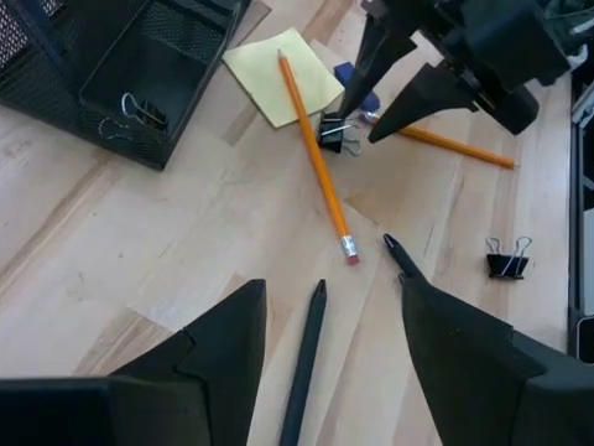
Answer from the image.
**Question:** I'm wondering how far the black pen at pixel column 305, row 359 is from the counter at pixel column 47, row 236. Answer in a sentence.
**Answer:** As the crow flies, the counter at pixel column 47, row 236 to the black pen at pixel column 305, row 359 is 15.7 cm.

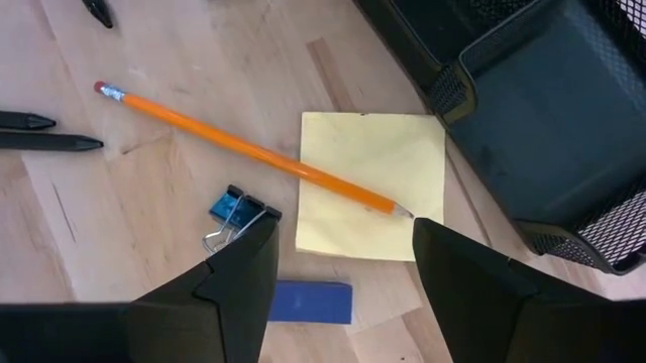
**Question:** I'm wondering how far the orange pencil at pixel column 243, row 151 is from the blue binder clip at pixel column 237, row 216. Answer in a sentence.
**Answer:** As the crow flies, the blue binder clip at pixel column 237, row 216 to the orange pencil at pixel column 243, row 151 is 3.4 cm.

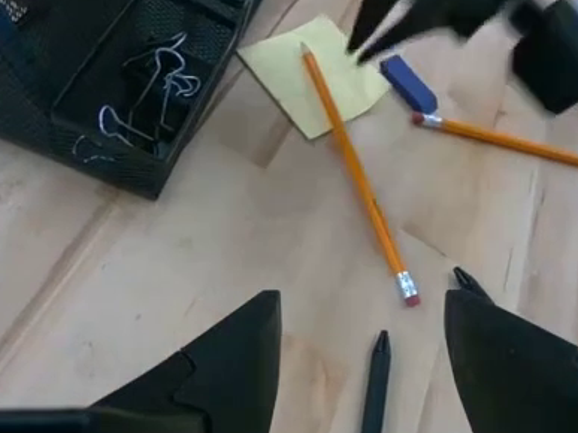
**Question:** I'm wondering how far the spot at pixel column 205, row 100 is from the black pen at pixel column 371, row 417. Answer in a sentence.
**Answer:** As the crow flies, the black pen at pixel column 371, row 417 to the spot at pixel column 205, row 100 is 19.2 cm.

